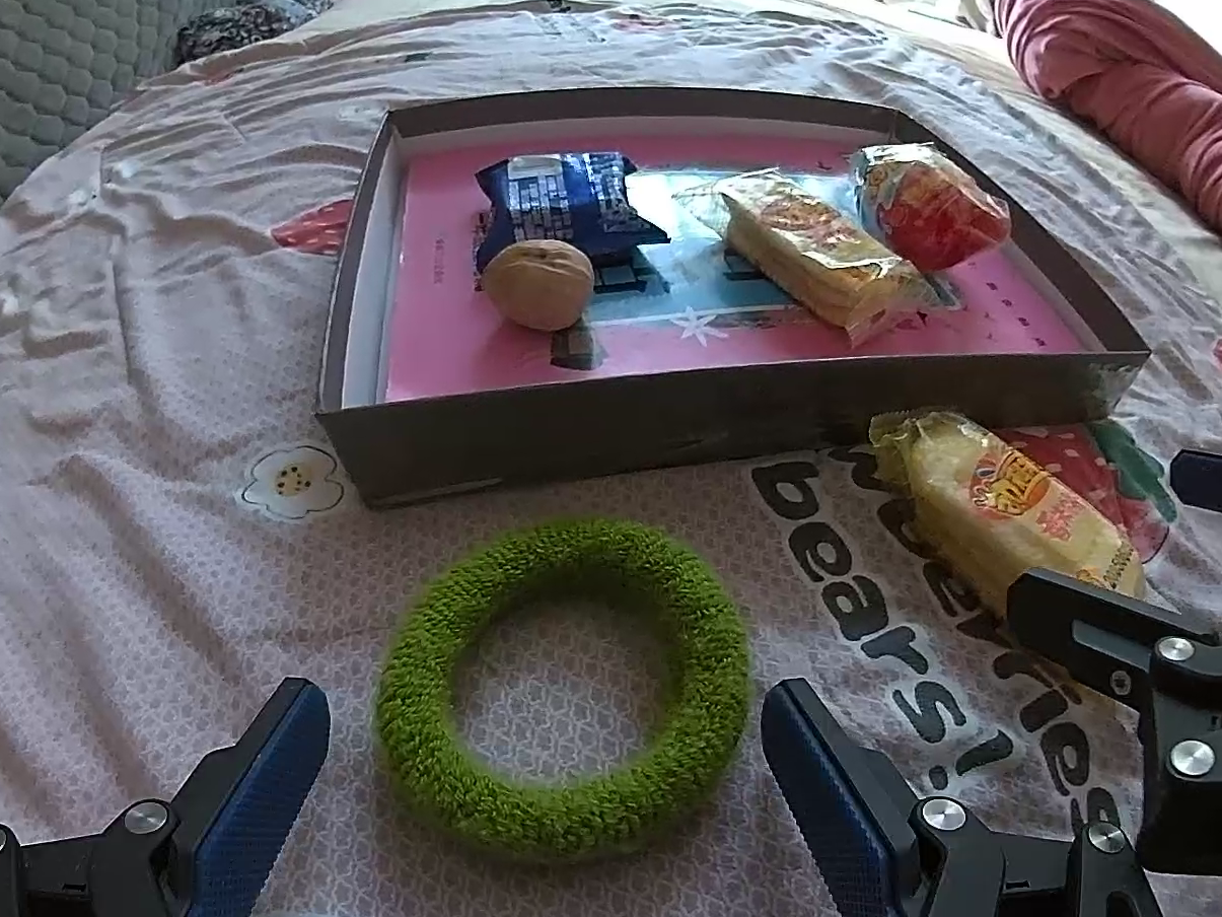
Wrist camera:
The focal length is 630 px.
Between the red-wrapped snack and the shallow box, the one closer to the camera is the shallow box.
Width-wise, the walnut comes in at 0.036 meters.
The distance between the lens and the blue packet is 0.211 meters.
